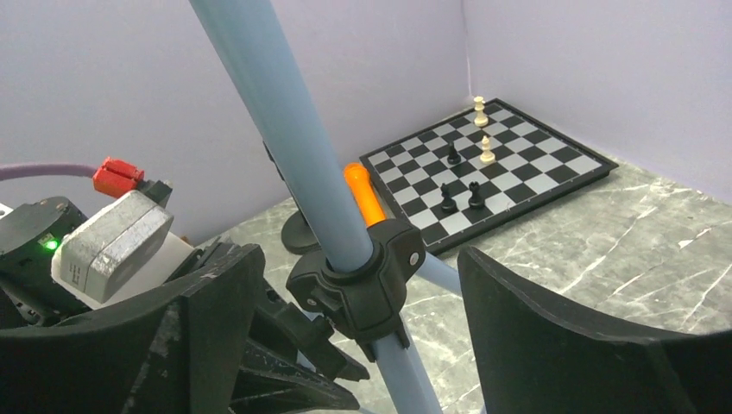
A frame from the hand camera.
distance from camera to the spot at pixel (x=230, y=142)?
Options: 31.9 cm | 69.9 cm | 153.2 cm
69.9 cm
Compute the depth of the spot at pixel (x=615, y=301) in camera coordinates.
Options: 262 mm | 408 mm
408 mm
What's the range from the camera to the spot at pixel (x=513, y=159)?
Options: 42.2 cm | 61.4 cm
61.4 cm
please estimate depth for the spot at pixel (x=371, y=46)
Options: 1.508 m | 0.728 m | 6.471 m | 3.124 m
0.728 m
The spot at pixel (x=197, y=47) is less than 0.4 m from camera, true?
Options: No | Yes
No
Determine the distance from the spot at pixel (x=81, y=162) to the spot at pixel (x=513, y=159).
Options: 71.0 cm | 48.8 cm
71.0 cm
